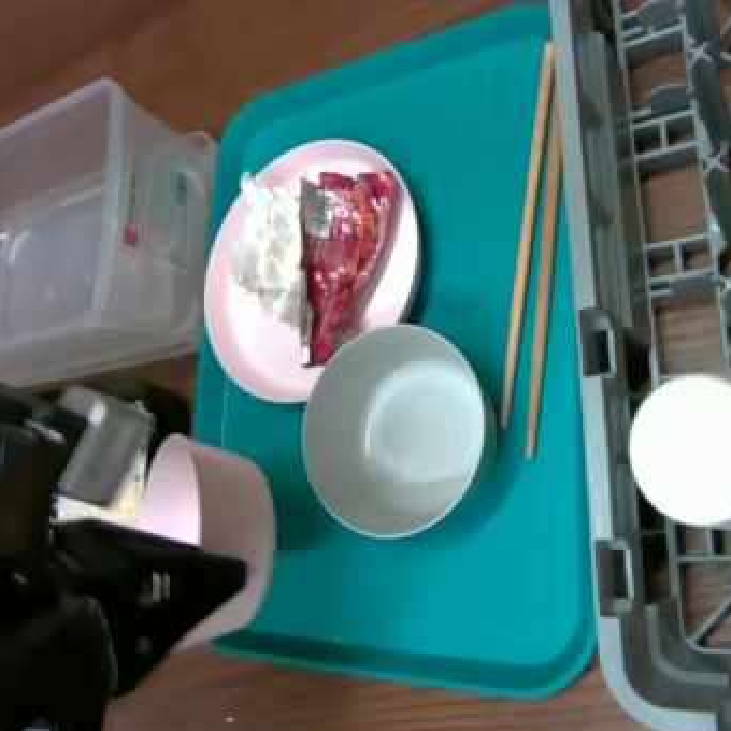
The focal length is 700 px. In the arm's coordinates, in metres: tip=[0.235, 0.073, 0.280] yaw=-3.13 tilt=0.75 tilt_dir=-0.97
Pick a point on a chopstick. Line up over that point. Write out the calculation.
Chopstick: at (523, 248)
Going straight down, the gripper lands at: (706, 548)
Error right in the picture: about -0.095 m
Error up in the picture: about 0.171 m
Picture right, in the arm's axes = (cos(yaw), sin(yaw)) = (cos(-3.13), sin(-3.13)) = (-1.000, -0.012)
Picture up, in the arm's axes = (-sin(yaw), cos(yaw)) = (0.012, -1.000)
Move = error right * picture right + error up * picture up = -0.095 * (-1.000, -0.012) + 0.171 * (0.012, -1.000) = (0.097, -0.170) m
Target = tip + move = (0.235, 0.073) + (0.097, -0.170) = (0.332, -0.097) m
Distance to move = sqrt(0.097^2 + (-0.170)^2) = 0.196 m
Lined up before the move (within 0.02 m)? 0.196 >= 0.02, so no
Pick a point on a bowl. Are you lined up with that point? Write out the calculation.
Bowl: at (398, 428)
Going straight down, the gripper lands at: (706, 548)
Error right in the picture: about -0.179 m
Error up in the picture: about 0.067 m
Picture right, in the arm's axes = (cos(yaw), sin(yaw)) = (cos(-3.13), sin(-3.13)) = (-1.000, -0.012)
Picture up, in the arm's axes = (-sin(yaw), cos(yaw)) = (0.012, -1.000)
Move = error right * picture right + error up * picture up = -0.179 * (-1.000, -0.012) + 0.067 * (0.012, -1.000) = (0.180, -0.065) m
Target = tip + move = (0.235, 0.073) + (0.180, -0.065) = (0.415, 0.008) m
Distance to move = sqrt(0.180^2 + (-0.065)^2) = 0.191 m
Lined up (within 0.02 m)? 0.191 >= 0.02, so no
